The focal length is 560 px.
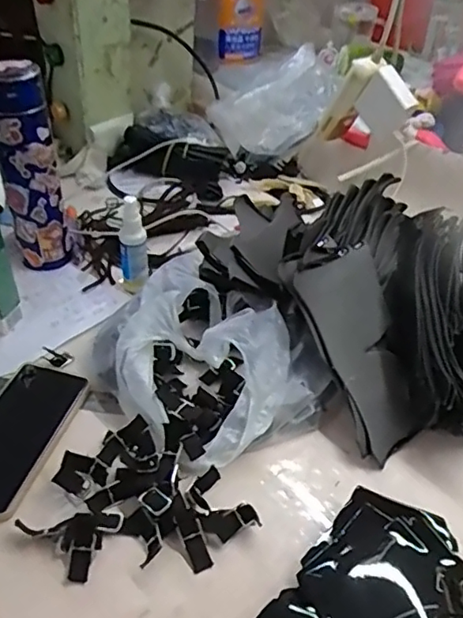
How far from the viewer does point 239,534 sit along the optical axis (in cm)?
42.6

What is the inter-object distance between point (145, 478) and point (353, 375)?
0.208 meters

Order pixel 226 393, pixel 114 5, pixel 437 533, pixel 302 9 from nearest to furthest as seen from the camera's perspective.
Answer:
pixel 437 533
pixel 226 393
pixel 114 5
pixel 302 9

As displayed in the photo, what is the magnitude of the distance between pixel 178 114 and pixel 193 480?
69.2cm

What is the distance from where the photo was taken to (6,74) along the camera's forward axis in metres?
0.595

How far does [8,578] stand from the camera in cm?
39.7

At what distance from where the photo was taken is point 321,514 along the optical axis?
44.7 cm

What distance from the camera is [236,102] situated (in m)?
0.971

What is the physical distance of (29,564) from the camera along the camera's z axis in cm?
40.4

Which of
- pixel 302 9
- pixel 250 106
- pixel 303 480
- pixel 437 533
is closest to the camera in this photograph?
pixel 437 533

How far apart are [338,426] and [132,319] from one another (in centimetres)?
22.2

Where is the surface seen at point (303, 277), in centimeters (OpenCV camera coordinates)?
(6.4, -2.6, 50.9)

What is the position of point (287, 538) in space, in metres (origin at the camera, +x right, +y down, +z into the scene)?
(0.045, 0.184, 0.429)

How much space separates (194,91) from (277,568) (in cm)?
91.7

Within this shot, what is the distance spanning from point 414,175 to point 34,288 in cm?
52.0

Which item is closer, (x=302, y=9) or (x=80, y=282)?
(x=80, y=282)

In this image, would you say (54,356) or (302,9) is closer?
(54,356)

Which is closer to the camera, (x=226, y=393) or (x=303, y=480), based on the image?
(x=303, y=480)

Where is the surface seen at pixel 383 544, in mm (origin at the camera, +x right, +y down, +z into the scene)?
(109, 169, 386)

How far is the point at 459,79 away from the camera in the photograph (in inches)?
26.62

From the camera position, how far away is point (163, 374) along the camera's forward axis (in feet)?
1.803

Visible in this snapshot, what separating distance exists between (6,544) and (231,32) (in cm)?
105.6

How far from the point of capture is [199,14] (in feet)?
3.629
